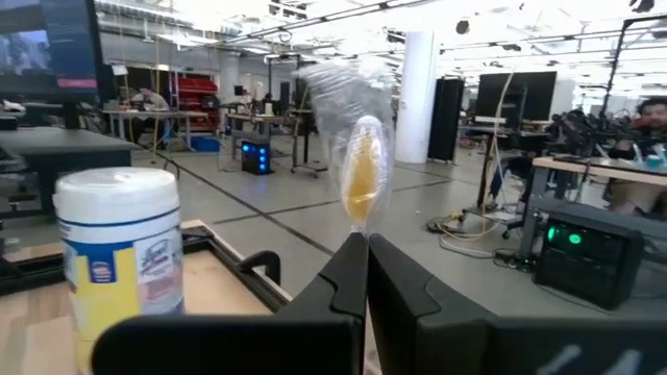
> How much length does the wrapped toothbrush near (x=360, y=156) have, in centimetres? Just the number.
4.9
> How wide do my fingers need to spread to hold the wrapped toothbrush near (x=360, y=156), in centimetres? Just the number.
2.3
> Estimate the distance between the camera and the wrapped toothbrush near (x=360, y=156). I need it in centimetres. Just the number.
10.9
